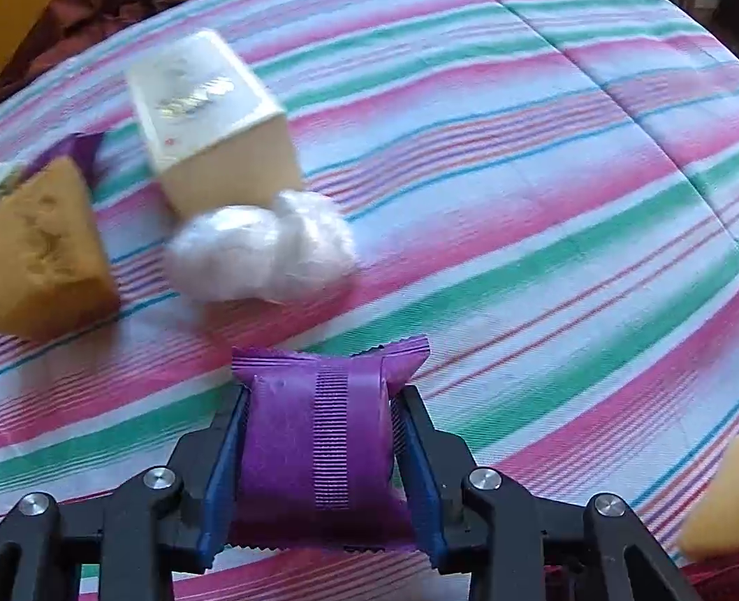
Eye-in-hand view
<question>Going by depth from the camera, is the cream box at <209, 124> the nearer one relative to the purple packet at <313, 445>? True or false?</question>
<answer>false</answer>
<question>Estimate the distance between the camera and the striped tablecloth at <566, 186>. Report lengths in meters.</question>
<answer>0.174</answer>
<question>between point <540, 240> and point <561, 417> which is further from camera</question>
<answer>point <540, 240></answer>
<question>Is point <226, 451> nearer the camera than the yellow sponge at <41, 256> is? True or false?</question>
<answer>true</answer>
